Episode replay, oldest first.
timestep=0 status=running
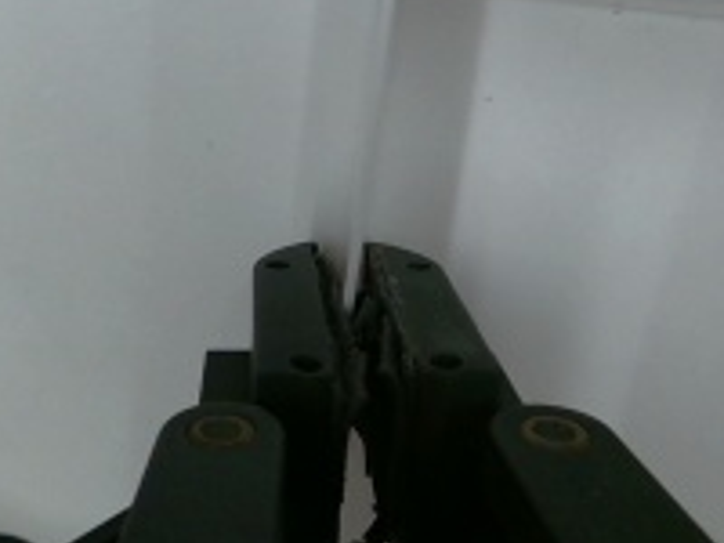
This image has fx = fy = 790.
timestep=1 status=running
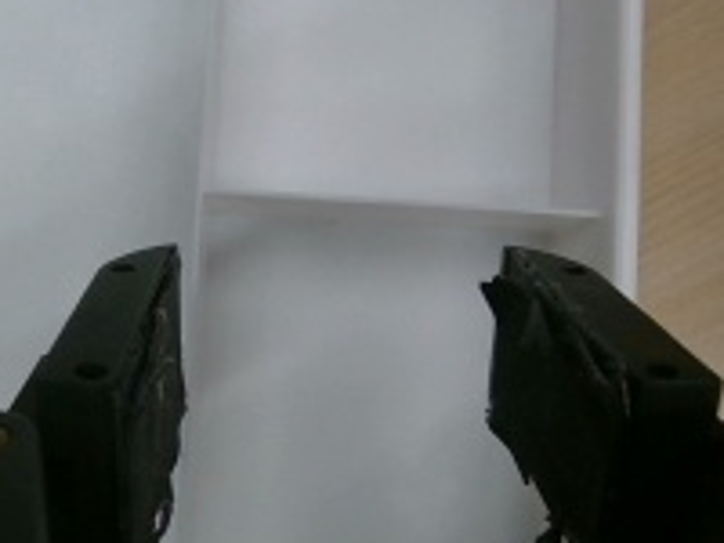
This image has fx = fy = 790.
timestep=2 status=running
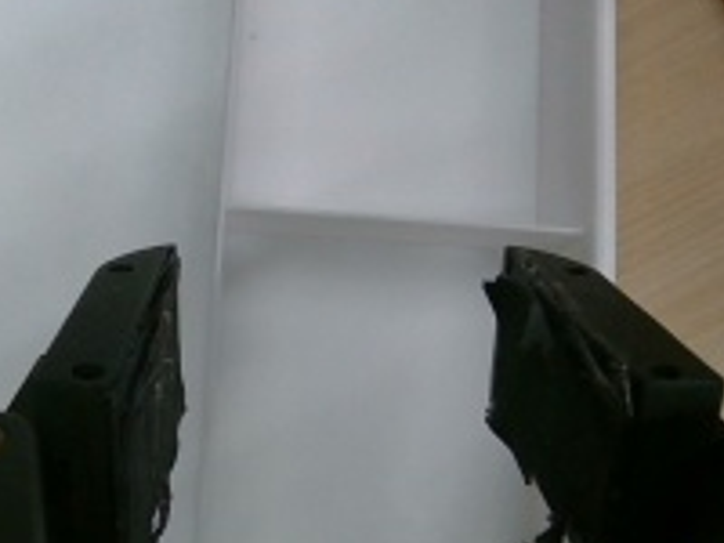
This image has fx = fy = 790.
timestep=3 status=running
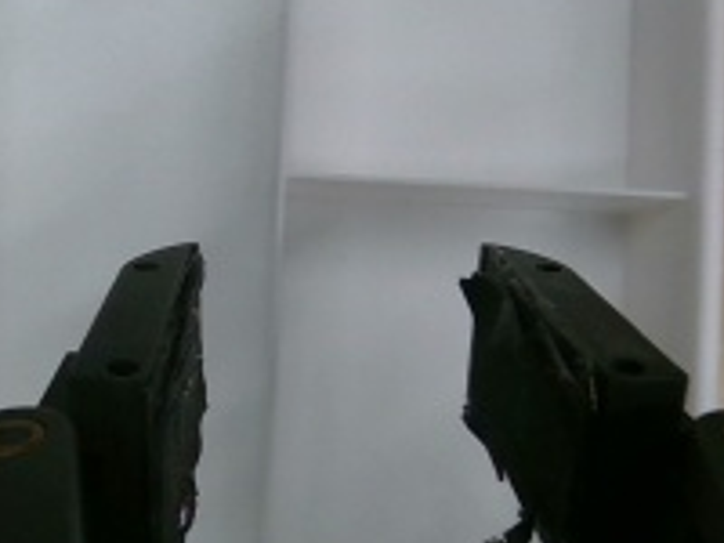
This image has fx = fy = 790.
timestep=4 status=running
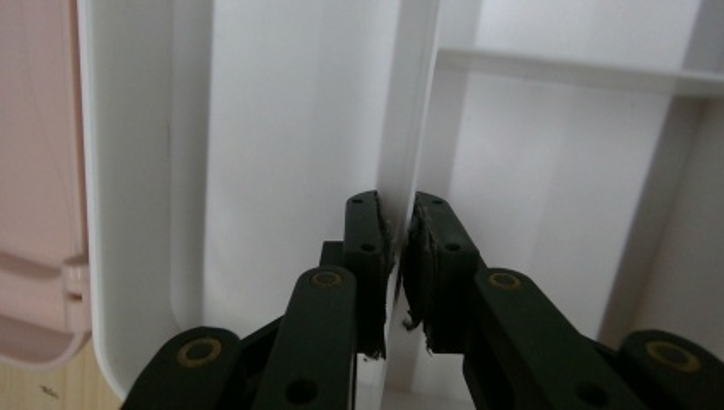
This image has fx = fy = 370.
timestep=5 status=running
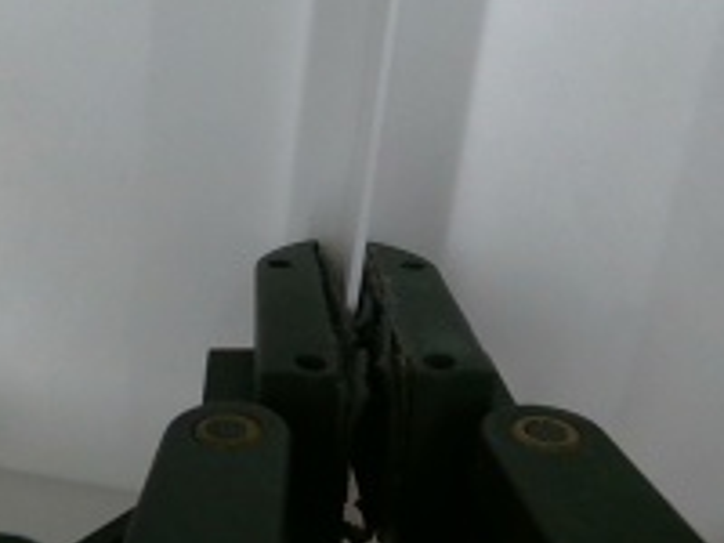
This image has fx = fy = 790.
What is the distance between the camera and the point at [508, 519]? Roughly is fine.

Along the camera's viewing axis, the point at [508, 519] is 3 in out.

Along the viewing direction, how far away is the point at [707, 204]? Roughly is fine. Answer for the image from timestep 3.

The range from the camera to the point at [707, 204] is 6 in.

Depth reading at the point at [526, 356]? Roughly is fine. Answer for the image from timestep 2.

The point at [526, 356] has a depth from the camera of 4 in.

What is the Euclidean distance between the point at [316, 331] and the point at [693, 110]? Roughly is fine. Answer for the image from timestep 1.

The point at [316, 331] and the point at [693, 110] are 4 in apart.

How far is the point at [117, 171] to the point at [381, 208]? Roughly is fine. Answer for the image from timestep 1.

The Euclidean distance from the point at [117, 171] to the point at [381, 208] measures 2 in.

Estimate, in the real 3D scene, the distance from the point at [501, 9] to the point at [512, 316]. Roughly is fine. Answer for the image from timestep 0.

The straight-line distance between the point at [501, 9] and the point at [512, 316] is 3 in.

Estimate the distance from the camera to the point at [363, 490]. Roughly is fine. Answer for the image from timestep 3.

The depth of the point at [363, 490] is 7 in.

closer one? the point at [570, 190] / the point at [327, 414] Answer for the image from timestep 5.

Between the point at [570, 190] and the point at [327, 414], the one more in the foreground is the point at [327, 414].

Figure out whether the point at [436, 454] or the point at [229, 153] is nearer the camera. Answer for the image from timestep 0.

Of the point at [229, 153] and the point at [436, 454], nearest the camera position is the point at [436, 454].

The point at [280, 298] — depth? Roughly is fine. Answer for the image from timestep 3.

The distance between the camera and the point at [280, 298] comes out to 7 in.

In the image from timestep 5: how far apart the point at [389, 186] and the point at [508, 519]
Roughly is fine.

Measured point to point, the point at [389, 186] and the point at [508, 519] are 5 in apart.

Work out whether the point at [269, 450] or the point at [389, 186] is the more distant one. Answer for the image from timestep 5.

From the camera's viewpoint, the farther of the point at [269, 450] and the point at [389, 186] is the point at [389, 186].

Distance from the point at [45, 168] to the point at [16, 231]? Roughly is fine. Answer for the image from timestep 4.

The point at [16, 231] and the point at [45, 168] sit about 2 in from each other.

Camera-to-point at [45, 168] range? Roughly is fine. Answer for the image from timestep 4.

The point at [45, 168] lies at roughly 9 in from the camera.

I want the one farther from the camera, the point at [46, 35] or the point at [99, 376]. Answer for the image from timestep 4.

Of the point at [46, 35] and the point at [99, 376], the more remote from the camera is the point at [99, 376].

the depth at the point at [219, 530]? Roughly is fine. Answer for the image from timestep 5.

Relative to the camera, the point at [219, 530] sits at a depth of 2 in.

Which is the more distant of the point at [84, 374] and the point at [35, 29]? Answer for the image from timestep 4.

Comparing the point at [35, 29] and the point at [84, 374], the more distant object is the point at [84, 374].

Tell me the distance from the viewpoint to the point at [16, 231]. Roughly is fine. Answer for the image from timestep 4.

Along the camera's viewing axis, the point at [16, 231] is 10 in out.

